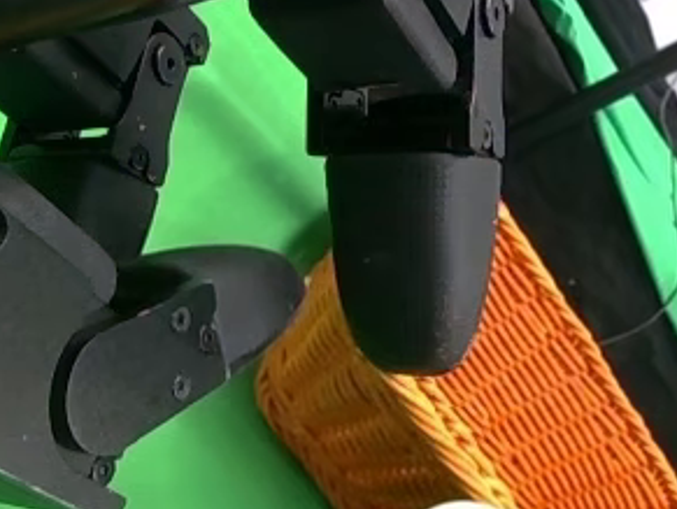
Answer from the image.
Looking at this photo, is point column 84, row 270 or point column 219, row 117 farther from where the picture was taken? point column 219, row 117
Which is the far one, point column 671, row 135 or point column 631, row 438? point column 671, row 135
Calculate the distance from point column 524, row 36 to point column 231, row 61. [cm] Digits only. 45.2
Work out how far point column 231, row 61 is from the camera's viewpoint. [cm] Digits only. 48.1
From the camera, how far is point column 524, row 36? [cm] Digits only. 85.3
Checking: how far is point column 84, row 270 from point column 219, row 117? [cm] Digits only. 35.7
